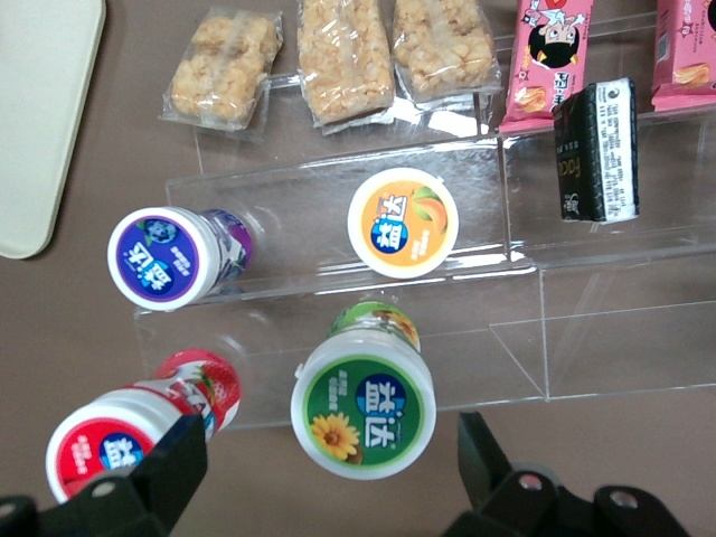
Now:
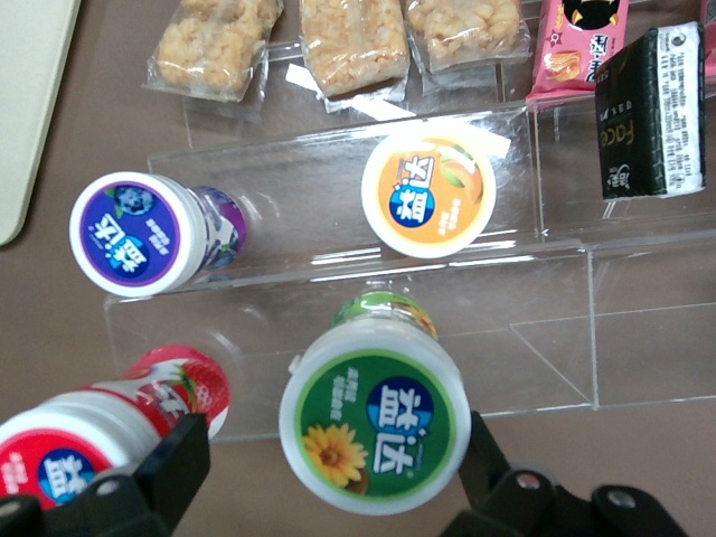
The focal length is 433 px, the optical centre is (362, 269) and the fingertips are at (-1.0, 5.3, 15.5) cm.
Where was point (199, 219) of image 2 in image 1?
[214, 244]
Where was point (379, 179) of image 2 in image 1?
[362, 213]
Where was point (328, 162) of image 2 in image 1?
[323, 187]
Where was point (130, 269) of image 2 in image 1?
[158, 287]
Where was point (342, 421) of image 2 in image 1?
[338, 411]
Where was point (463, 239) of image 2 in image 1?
[432, 263]
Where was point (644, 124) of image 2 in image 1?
[587, 162]
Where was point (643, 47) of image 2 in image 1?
[585, 99]
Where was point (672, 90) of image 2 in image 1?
[609, 134]
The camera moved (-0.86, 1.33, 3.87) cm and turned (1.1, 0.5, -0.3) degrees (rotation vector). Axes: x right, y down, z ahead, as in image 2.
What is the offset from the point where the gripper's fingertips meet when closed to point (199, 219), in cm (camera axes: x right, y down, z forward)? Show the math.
In image 1: (214, 244)
Lens distortion: small
Without the rotation = (214, 244) rotated by (-1.1, -0.5, 0.3) degrees = (210, 251)
Disparity in y = 251 − 219 = 32 px
Pixels from centre = 251 − 269 = -18 px
Depth = (focal length × move down − pixels from centre × move ahead) / disparity = (433 × 1.33 − (-18) × 3.87) / 32 = (575.89 − (-69.66)) / 32 = 645.55 / 32 = 20.2 cm
Right of the camera = (x − centre x) × depth / focal length = (199 − 362) × 20.2 / 433 = -7.6 cm
Down from the camera = (y − centre y) × depth / focal length = (219 − 269) × 20.2 / 433 = -2.3 cm
Offset = (right, down, depth) − fingertips = (-7.6, -2.3, 20.2) − (-1.0, 5.3, 15.5) = (-6.6, -7.6, 4.7) cm
Would the fingertips close on that exact spot? no
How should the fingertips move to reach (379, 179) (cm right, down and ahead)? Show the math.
In image 1: (362, 213)
Lens distortion: small
Without the rotation = (362, 213) rotated by (-1.1, -0.5, 0.3) degrees = (358, 221)
Disparity in y = 221 − 179 = 42 px
Pixels from centre = 221 − 269 = -48 px
Depth = (focal length × move down − pixels from centre × move ahead) / disparity = (433 × 1.33 − (-48) × 3.87) / 42 = (575.89 − (-185.76)) / 42 = 761.65 / 42 = 18.1 cm
Right of the camera = (x − centre x) × depth / focal length = (379 − 362) × 18.1 / 433 = 0.7 cm
Down from the camera = (y − centre y) × depth / focal length = (179 − 269) × 18.1 / 433 = -3.8 cm
Offset = (right, down, depth) − fingertips = (0.7, -3.8, 18.1) − (-1.0, 5.3, 15.5) = (1.7, -9.1, 2.6) cm
Would the fingertips close on that exact spot? no
